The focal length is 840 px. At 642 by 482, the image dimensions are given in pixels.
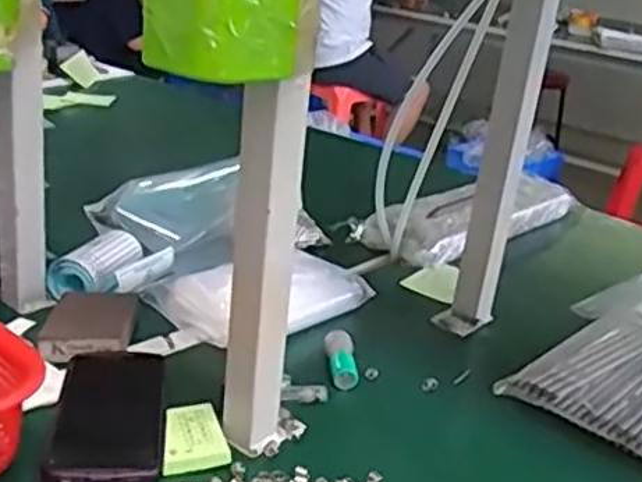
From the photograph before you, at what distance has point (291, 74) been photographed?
1.652 ft

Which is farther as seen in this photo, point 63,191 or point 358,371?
point 63,191

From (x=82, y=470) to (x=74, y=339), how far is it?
0.188m

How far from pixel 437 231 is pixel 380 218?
7.2 centimetres

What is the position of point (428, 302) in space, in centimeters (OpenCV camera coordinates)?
(11.6, 6.7, 91.2)

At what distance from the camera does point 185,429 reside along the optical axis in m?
0.619

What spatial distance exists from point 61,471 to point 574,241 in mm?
836

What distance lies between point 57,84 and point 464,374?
4.348 ft

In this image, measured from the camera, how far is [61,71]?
1.870m

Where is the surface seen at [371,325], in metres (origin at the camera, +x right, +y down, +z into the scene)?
(0.050, 0.084, 0.839)

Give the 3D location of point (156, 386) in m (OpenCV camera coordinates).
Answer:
(-0.131, 0.116, 0.666)

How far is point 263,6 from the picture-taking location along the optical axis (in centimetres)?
45.9

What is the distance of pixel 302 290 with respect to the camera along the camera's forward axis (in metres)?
0.802

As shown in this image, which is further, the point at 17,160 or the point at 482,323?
the point at 482,323

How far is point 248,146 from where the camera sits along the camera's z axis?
1.781 ft

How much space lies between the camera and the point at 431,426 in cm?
69.4

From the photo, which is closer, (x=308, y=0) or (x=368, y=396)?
(x=308, y=0)

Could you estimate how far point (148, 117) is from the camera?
5.640 feet

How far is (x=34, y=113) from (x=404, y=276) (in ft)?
1.431

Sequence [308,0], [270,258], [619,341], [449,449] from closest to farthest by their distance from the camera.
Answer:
[308,0]
[270,258]
[449,449]
[619,341]

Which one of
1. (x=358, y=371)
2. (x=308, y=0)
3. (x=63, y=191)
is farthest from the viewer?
(x=63, y=191)

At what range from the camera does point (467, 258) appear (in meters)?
0.864

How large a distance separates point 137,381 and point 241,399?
4.35 inches
